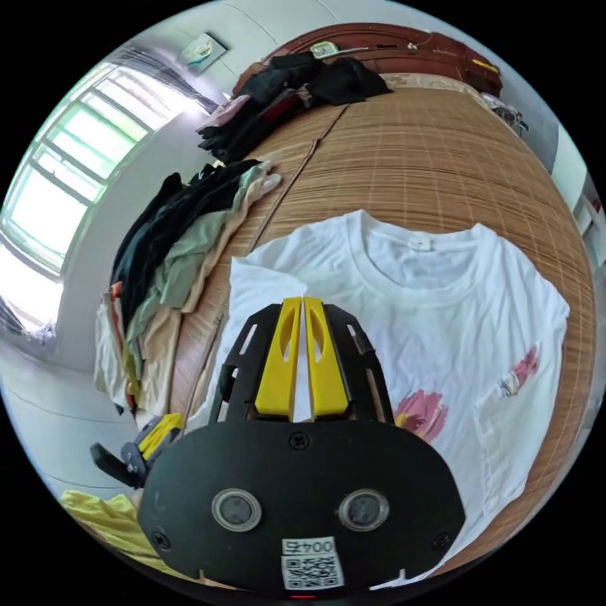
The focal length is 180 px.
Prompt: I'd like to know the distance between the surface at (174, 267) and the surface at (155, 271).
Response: approx. 2.9 inches

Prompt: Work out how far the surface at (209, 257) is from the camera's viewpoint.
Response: approx. 14.7 inches

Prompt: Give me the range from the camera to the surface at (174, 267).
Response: approx. 13.6 inches

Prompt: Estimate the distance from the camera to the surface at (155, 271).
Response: approx. 13.8 inches

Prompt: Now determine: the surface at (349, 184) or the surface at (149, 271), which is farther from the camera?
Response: the surface at (149, 271)

